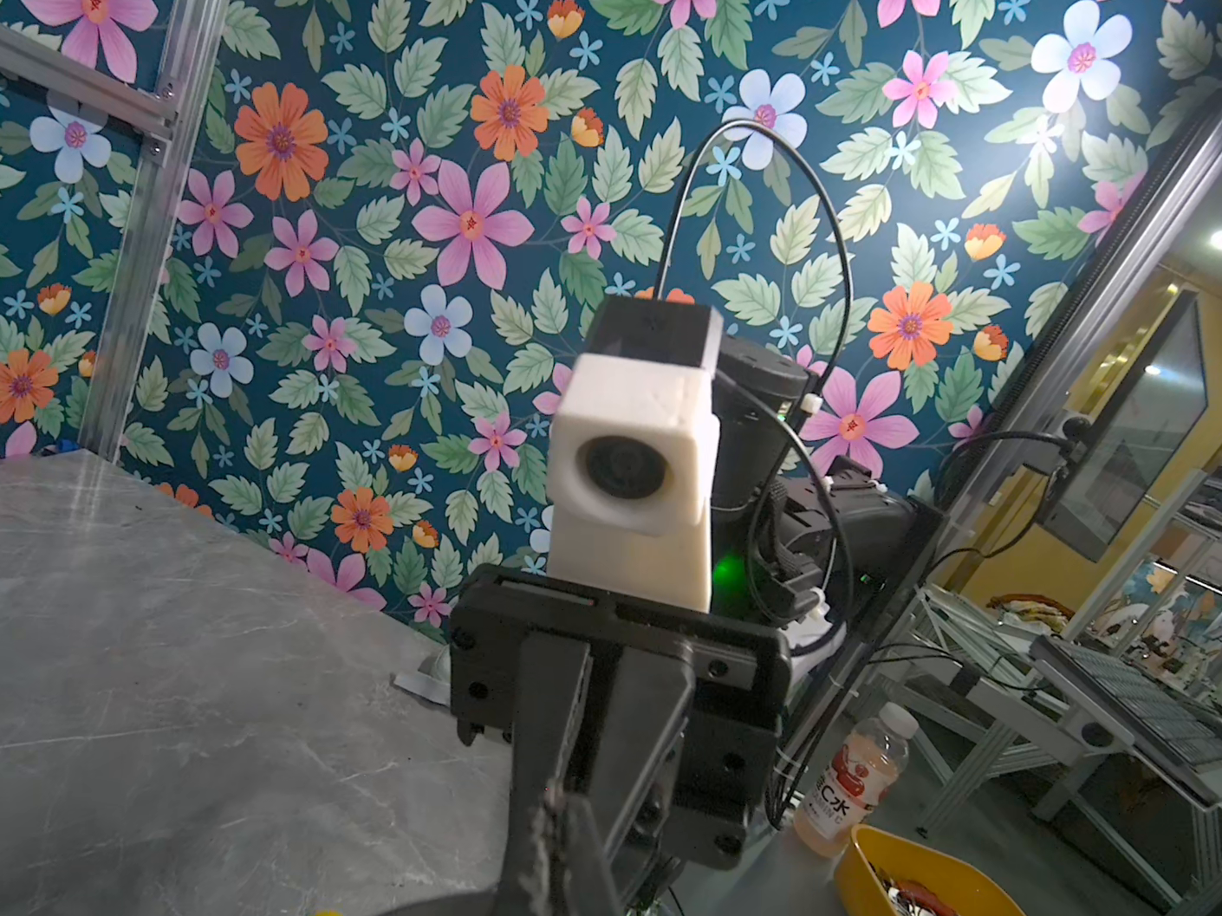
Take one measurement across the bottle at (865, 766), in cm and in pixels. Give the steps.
Actual size ~ 19.9 cm
Edges: (808, 847), (906, 710)
Size in the image = sqrt((906 - 808)**2 + (847 - 710)**2) = 168 px
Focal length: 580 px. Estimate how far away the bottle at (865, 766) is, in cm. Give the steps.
Distance = focal length * actual size / size in the image = 580 * 19.9 / 168 = 68.7 cm
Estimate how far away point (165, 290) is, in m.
0.757
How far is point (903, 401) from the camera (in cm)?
67.4
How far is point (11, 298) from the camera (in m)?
0.623
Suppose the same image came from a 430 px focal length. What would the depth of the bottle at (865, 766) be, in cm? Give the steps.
Distance = focal length * actual size / size in the image = 430 * 19.9 / 168 = 50.9 cm
